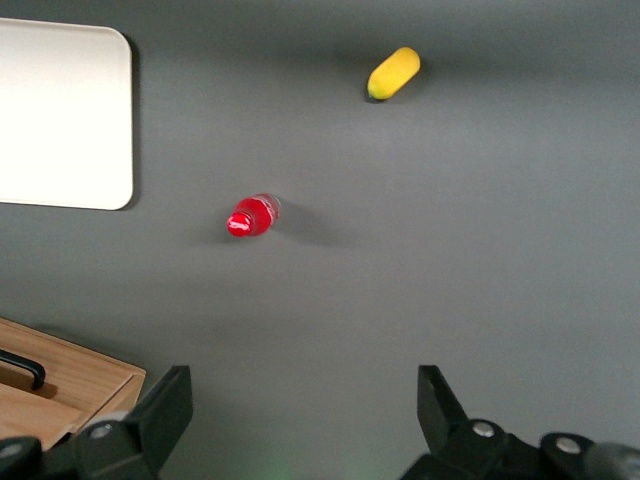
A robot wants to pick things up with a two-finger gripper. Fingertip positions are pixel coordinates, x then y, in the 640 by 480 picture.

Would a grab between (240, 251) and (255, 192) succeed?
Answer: Yes

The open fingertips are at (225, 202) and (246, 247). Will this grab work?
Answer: Yes

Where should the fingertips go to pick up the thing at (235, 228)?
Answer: [[236, 200], [262, 237]]

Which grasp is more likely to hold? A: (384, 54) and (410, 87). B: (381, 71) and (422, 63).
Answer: A

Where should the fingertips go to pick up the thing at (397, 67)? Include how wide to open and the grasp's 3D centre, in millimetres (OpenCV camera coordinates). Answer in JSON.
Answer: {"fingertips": [[378, 59], [405, 93]], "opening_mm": 63, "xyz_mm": [99, -242, 566]}

